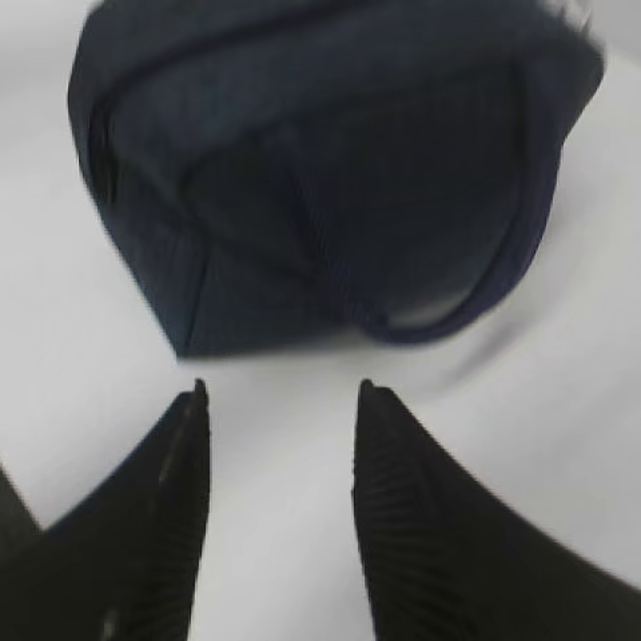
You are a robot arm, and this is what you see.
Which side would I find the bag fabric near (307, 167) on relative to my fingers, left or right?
right
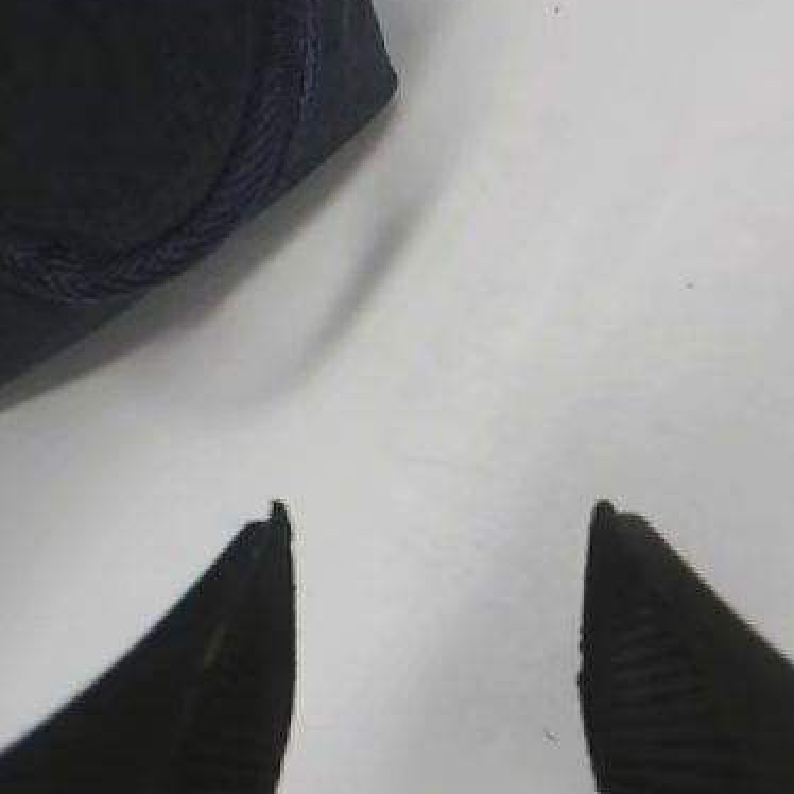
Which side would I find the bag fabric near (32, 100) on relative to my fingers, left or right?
left
